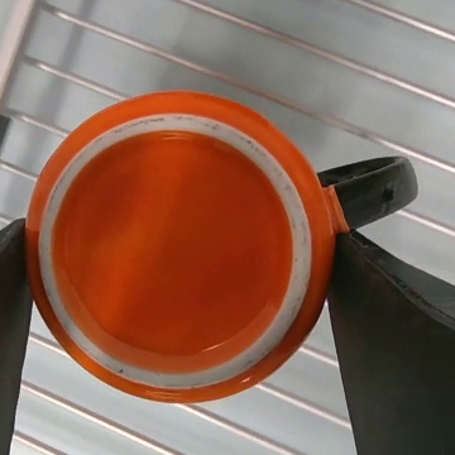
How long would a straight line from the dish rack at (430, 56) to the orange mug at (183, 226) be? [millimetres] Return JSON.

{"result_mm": 172}

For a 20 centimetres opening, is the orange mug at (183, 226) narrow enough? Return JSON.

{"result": true}

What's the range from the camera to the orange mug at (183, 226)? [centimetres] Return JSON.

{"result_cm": 12.4}

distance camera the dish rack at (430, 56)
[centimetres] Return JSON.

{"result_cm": 23.2}

